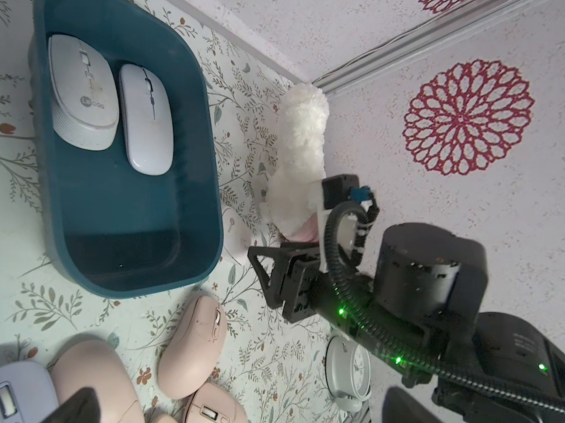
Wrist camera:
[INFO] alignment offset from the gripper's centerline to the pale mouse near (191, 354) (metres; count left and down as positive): [+0.056, +0.152]
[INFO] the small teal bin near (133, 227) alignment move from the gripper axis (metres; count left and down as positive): [+0.116, +0.040]
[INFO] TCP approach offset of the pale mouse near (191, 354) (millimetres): 158
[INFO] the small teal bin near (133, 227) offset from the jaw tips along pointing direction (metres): 0.213
